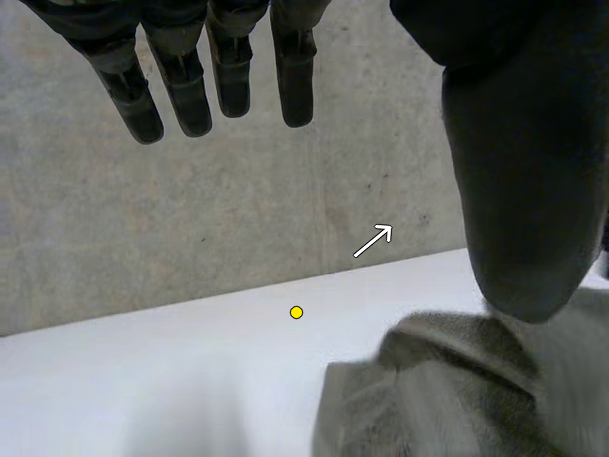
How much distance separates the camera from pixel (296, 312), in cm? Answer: about 53.5 cm
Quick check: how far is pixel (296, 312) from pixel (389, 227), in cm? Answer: about 28.3 cm
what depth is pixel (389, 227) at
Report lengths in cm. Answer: about 72.0 cm
